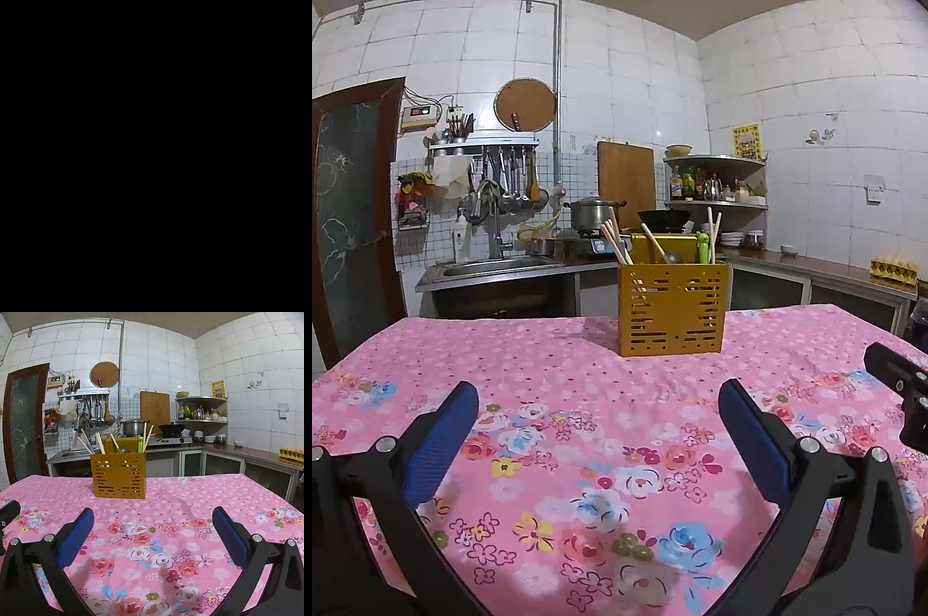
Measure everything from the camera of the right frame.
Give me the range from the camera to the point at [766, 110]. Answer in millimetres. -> The depth is 1596 millimetres.
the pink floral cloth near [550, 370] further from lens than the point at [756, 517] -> yes
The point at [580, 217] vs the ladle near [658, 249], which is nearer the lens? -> The ladle near [658, 249], it seems.
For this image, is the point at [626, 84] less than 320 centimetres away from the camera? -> yes
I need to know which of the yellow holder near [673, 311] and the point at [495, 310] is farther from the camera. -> It's the point at [495, 310].
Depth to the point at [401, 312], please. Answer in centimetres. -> 128.8 centimetres.
